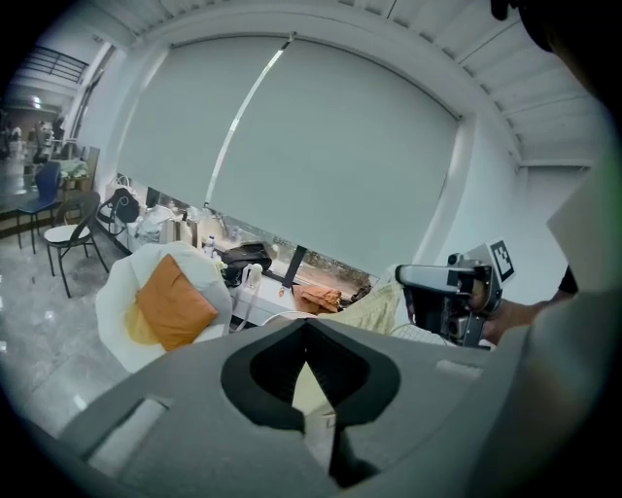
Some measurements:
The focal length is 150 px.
> i need the depth for the spot at pixel x=382, y=295
170 millimeters.
> Distance of the cloth seen at x=374, y=308 from the lens?
168 millimeters.
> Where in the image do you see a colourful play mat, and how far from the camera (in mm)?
Not in frame.
